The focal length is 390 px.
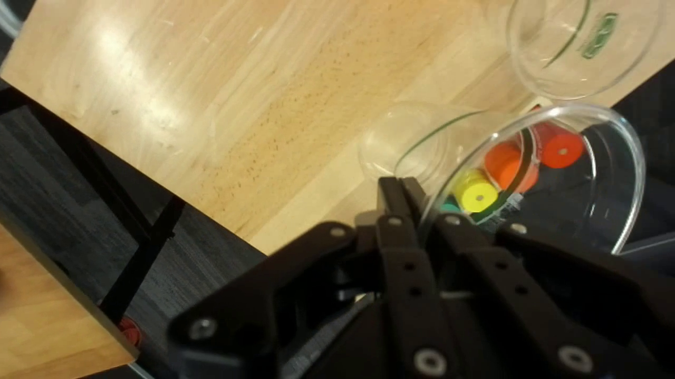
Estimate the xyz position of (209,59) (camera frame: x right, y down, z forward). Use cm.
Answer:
(-12.1, -12.4, 36.3)

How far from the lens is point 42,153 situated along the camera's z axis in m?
1.30

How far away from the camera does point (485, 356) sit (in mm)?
77

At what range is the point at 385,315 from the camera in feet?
0.28

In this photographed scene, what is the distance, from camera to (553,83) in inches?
15.01

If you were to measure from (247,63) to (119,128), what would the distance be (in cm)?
15.1

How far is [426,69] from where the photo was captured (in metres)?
0.37

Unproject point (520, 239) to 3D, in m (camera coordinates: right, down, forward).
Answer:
(0.054, 0.014, 0.116)

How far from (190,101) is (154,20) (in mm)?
76

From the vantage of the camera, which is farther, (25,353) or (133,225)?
(133,225)

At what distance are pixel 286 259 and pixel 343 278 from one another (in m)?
0.02

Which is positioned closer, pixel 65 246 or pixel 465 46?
pixel 465 46

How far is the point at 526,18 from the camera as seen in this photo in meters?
0.35

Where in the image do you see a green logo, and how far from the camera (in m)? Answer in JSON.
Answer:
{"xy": [600, 36], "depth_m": 0.363}

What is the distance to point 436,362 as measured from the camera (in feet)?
0.22

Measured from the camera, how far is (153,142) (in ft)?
1.32

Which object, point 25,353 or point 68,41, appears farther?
point 25,353

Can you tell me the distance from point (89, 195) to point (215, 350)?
1.56 meters
